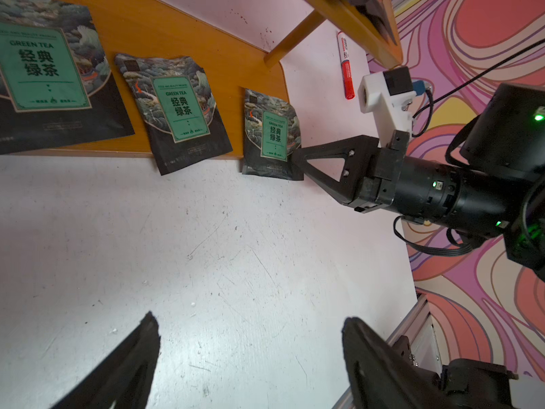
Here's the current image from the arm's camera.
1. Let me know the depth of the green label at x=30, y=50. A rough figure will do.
134 mm.
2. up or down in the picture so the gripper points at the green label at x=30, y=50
Up.
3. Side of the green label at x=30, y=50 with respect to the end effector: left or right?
Left.
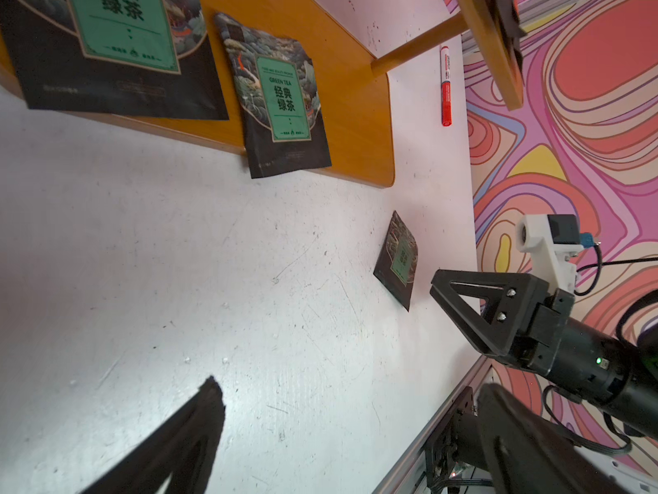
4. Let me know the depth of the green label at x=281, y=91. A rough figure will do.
190 mm.
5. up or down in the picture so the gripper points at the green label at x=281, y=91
Up.
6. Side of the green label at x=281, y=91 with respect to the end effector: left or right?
Left.
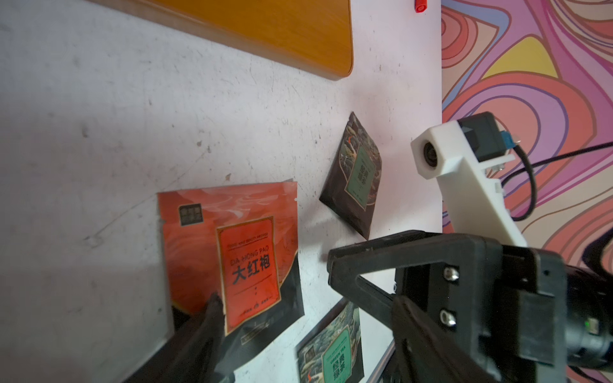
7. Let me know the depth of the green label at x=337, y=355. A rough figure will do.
179 mm.
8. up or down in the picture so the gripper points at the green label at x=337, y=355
Down.
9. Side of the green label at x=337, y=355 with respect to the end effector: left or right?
Right.
